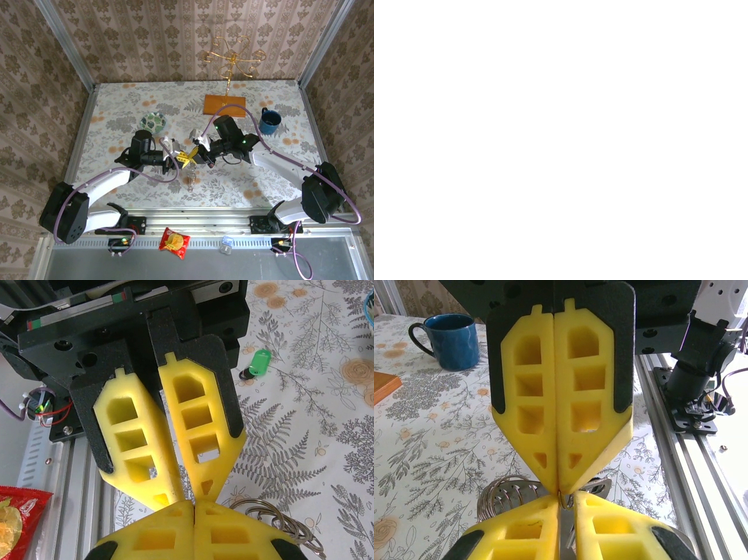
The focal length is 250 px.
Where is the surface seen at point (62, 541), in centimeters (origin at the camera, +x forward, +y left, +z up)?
(29.1, 14.5, -14.3)

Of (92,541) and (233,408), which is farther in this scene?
(92,541)

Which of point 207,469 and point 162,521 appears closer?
point 162,521

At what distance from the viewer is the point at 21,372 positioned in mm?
335

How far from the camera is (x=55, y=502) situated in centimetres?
31.9

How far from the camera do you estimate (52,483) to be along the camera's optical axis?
0.337 m

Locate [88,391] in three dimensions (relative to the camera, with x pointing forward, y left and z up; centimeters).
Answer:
(9.5, 3.8, 1.1)

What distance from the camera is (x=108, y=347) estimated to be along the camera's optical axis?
9.8 centimetres

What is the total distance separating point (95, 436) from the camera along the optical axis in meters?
0.097

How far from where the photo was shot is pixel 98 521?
29.3 centimetres

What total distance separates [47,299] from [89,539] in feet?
0.882

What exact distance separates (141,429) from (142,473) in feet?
0.072

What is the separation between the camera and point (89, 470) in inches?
13.06

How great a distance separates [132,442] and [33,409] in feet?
1.323

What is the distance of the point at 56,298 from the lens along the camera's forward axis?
9.8cm

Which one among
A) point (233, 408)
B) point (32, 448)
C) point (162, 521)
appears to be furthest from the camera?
point (32, 448)

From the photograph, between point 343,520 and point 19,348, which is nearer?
point 19,348

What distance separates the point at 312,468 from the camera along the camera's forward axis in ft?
0.823

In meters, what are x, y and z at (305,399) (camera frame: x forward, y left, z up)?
(0.291, -0.141, 0.025)

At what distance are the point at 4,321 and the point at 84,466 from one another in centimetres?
19.8

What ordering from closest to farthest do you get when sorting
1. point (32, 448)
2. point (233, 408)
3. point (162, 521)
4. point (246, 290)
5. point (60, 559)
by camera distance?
point (162, 521) < point (233, 408) < point (246, 290) < point (60, 559) < point (32, 448)

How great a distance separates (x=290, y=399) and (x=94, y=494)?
10.63 inches

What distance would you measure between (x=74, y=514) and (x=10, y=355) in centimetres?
21.2
